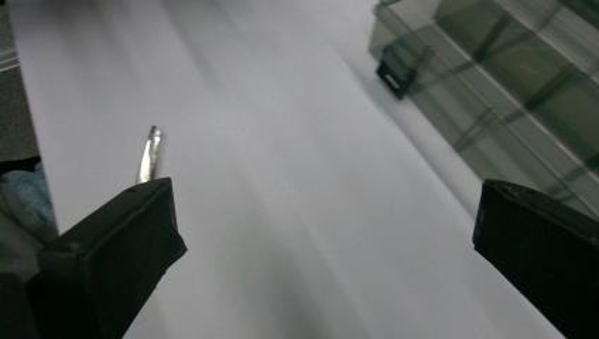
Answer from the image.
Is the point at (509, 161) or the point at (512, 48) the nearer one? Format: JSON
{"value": "point at (509, 161)"}
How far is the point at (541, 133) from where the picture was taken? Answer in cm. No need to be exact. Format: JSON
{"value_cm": 20}
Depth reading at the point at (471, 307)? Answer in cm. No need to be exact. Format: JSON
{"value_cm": 15}
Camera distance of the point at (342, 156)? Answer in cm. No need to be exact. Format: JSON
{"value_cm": 19}
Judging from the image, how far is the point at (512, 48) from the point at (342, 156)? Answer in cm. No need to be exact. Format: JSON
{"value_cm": 13}
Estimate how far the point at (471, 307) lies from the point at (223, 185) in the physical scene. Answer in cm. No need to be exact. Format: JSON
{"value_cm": 15}
